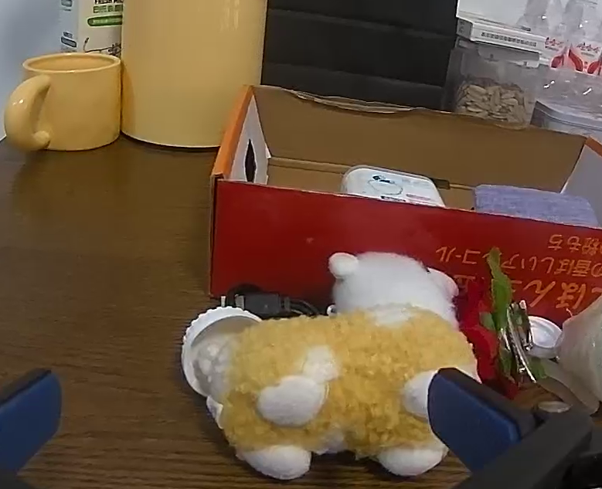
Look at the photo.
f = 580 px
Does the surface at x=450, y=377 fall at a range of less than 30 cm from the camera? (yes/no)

yes

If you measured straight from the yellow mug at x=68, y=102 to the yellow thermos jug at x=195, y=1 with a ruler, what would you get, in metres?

~0.144 m

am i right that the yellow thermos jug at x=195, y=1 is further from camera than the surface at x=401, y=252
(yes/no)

yes

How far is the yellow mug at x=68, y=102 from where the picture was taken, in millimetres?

472 mm or so.

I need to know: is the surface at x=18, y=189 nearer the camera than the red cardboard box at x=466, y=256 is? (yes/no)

no

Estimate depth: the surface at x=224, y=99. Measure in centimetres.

Looks like 51.9 cm.

